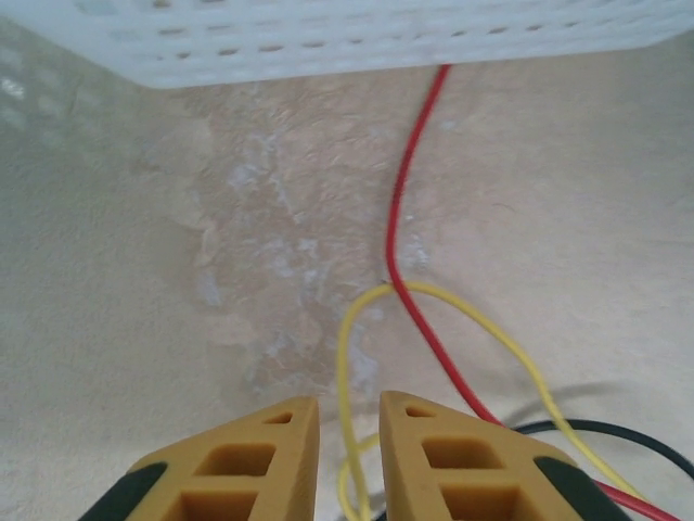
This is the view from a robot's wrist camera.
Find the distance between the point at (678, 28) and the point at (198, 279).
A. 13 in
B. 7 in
B.
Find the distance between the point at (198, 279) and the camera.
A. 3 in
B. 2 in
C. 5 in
C.
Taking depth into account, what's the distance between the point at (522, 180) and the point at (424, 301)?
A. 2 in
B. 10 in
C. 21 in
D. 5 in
A.
